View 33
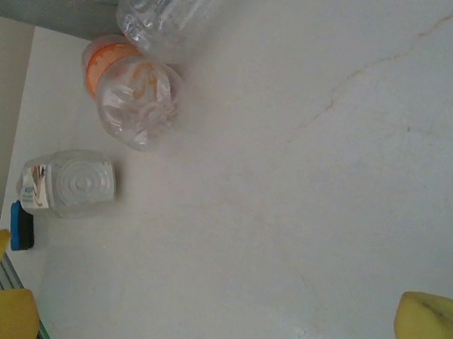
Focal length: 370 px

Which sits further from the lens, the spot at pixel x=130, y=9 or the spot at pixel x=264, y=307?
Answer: the spot at pixel x=130, y=9
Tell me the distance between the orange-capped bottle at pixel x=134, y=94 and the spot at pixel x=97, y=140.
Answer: about 15.6 centimeters
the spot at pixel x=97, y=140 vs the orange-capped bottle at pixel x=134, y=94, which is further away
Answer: the spot at pixel x=97, y=140
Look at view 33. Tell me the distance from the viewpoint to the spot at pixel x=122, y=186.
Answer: about 34.6 centimeters
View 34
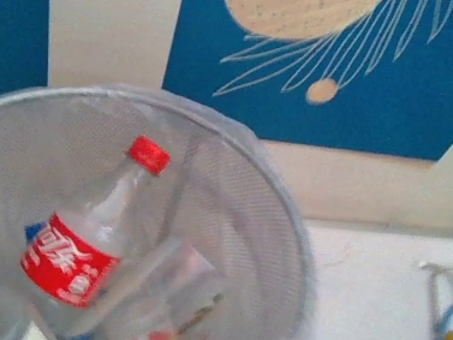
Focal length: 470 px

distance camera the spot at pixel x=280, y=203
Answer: about 32.3 centimeters
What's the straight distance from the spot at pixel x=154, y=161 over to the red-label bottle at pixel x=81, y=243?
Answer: about 7.7 centimeters
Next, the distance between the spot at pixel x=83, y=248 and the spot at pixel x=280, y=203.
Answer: about 14.0 centimeters
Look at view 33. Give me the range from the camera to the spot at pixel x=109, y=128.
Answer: about 25.2 centimeters
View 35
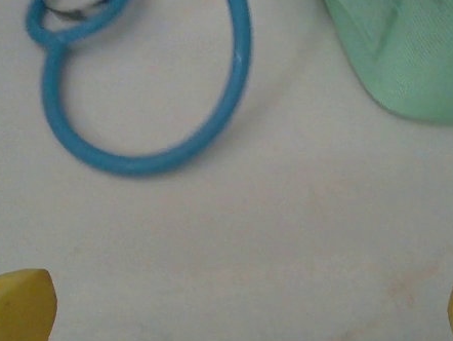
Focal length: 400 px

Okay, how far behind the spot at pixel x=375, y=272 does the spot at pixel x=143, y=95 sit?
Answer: about 4.7 centimeters
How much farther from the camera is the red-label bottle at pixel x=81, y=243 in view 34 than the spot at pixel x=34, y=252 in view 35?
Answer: 15.0 centimeters
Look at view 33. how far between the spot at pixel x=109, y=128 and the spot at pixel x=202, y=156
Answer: about 6.9 centimeters
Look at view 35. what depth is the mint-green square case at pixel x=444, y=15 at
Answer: about 13.8 centimeters
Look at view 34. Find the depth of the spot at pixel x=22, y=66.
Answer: about 49.0 centimeters
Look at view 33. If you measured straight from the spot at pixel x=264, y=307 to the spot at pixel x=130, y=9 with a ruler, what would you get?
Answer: about 21.9 centimeters
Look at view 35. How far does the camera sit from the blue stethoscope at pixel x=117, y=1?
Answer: about 21.5 centimeters
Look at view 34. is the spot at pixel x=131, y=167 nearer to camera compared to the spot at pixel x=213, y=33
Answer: yes
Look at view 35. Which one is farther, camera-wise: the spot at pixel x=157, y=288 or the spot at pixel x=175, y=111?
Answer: the spot at pixel x=175, y=111
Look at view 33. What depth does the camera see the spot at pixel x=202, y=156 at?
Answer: about 27.2 centimeters
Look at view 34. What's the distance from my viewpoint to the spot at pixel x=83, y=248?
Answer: about 32.4 centimeters
